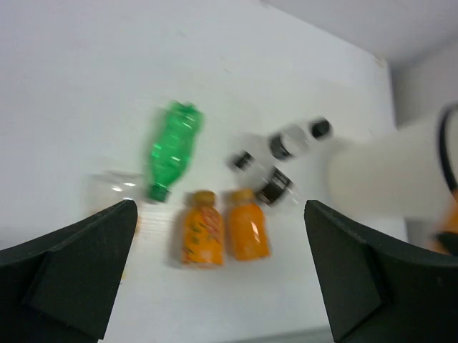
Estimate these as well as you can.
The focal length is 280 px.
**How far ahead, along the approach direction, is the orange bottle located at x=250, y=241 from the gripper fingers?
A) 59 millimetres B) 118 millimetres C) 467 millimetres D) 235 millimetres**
B

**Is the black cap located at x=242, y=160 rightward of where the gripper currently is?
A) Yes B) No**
A

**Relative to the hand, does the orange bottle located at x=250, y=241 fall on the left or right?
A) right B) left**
A

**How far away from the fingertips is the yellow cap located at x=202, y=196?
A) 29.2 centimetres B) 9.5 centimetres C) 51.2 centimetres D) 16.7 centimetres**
A

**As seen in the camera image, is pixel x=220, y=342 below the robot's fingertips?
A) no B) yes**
B

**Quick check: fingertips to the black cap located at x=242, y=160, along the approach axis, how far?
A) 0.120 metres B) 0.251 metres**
B

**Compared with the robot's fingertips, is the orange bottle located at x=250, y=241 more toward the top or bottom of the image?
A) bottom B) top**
A

